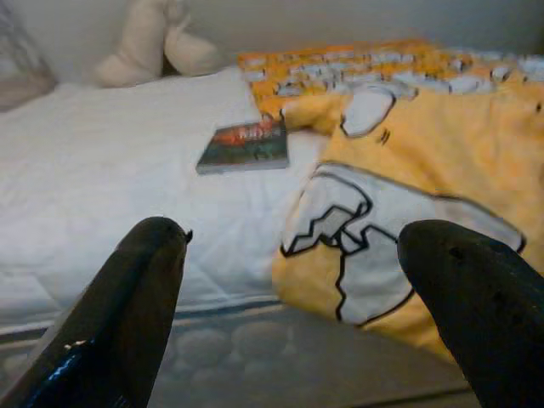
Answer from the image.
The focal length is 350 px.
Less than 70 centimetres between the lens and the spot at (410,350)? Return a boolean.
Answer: True
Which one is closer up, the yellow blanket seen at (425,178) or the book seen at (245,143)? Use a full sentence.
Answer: Out of the yellow blanket seen at (425,178) and the book seen at (245,143), closest to the camera is the yellow blanket.
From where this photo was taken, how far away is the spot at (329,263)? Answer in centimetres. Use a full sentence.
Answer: The spot at (329,263) has a depth from the camera of 39.4 centimetres.
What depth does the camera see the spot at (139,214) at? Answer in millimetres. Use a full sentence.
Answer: The camera is separated from the spot at (139,214) by 459 millimetres.
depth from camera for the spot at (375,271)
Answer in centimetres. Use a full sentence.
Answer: The spot at (375,271) appears at a camera distance of 39.6 centimetres.
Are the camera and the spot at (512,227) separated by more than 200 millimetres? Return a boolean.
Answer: True
